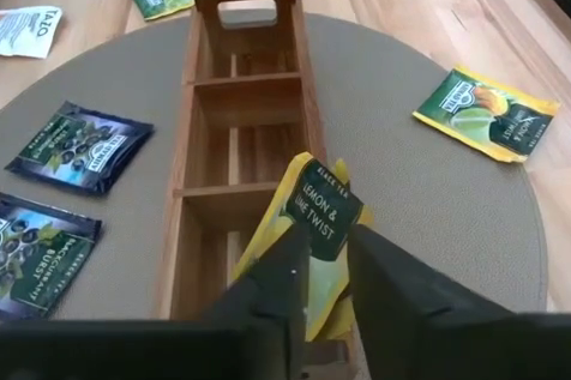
How far ahead of the fingertips is the yellow-green tea packet @ (485, 113), measured along the gripper's pointing direction? A rough figure will do. Write numbers in words. -> seven inches
How far is it from the fingertips to the dark blue-black square tea packet @ (77, 155)? A rough figure will do. Write numbers in words. -> eight inches
If we only count the gripper's forward direction, how far is the wooden tray @ (251, 122) from the fingertips? A rough figure will do. Write numbers in words. -> six inches
